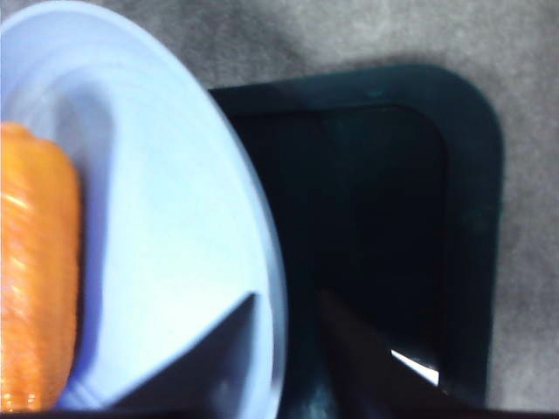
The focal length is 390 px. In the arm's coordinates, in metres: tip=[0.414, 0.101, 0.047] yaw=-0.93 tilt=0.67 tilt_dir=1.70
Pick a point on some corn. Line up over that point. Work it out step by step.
Corn: pixel (35, 279)
Where the gripper would land: (305, 295)
Error right in the image: about -0.101 m
Error up in the image: about -0.001 m
Image right, in the arm's axes = (cos(yaw), sin(yaw)) = (cos(-0.93), sin(-0.93)) = (0.598, -0.802)
Image up, in the arm's axes = (-sin(yaw), cos(yaw)) = (0.802, 0.598)
Move = error right * image right + error up * image up = -0.101 * (0.598, -0.802) + (-0.001) * (0.802, 0.598) = (-0.061, 0.080) m
Goal = tip + move = (0.414, 0.101) + (-0.061, 0.080) = (0.353, 0.181) m
Distance to move = sqrt((-0.061)^2 + 0.080^2) = 0.101 m
Lined up before moving (within 0.02 m)? 0.101 >= 0.02, so no
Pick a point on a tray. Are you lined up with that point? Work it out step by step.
Tray: pixel (376, 218)
Where the gripper would land: (305, 295)
Error right in the image: about 0.023 m
Error up in the image: about 0.028 m
Image right, in the arm's axes = (cos(yaw), sin(yaw)) = (cos(-0.93), sin(-0.93)) = (0.598, -0.802)
Image up, in the arm's axes = (-sin(yaw), cos(yaw)) = (0.802, 0.598)
Move = error right * image right + error up * image up = 0.023 * (0.598, -0.802) + 0.028 * (0.802, 0.598) = (0.036, -0.002) m
Goal = tip + move = (0.414, 0.101) + (0.036, -0.002) = (0.450, 0.099) m
Distance to move = sqrt(0.036^2 + (-0.002)^2) = 0.036 m
Lined up (within 0.02 m)? 0.036 >= 0.02, so no
